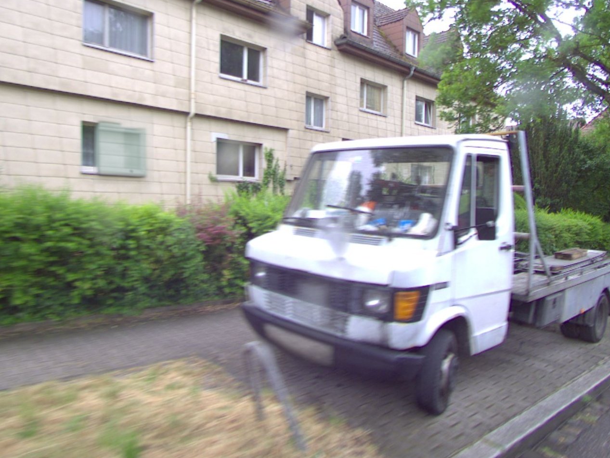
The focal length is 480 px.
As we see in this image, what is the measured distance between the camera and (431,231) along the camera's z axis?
11.9 ft

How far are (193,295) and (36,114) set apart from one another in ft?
19.0

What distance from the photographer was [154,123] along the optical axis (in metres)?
11.3

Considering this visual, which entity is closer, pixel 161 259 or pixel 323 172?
pixel 323 172

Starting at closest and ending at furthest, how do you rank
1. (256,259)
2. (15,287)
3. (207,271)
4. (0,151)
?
(256,259)
(15,287)
(207,271)
(0,151)

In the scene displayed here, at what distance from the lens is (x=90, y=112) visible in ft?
33.4

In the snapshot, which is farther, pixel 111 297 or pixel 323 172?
pixel 111 297

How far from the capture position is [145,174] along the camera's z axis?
36.5 ft

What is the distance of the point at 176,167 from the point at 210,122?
1571mm

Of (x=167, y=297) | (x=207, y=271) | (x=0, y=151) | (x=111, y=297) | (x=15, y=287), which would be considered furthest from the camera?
(x=0, y=151)

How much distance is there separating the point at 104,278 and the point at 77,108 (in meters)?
5.95

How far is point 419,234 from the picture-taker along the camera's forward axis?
3536 mm

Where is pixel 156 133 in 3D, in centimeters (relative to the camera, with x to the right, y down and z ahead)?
(-361, -222, 1137)

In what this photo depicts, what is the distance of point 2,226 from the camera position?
459 centimetres

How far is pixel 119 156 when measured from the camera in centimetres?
1118

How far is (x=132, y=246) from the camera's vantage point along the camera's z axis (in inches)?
219

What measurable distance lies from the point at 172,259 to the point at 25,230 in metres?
1.76

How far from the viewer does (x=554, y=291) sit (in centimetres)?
488

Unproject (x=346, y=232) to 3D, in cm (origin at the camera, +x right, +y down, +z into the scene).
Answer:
(34, 3, 391)

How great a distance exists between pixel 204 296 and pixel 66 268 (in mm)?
1993

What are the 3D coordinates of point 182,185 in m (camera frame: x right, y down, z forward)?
(-3.12, -1.06, 11.93)

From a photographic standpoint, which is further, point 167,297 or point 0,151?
point 0,151

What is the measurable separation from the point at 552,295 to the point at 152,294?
178 inches
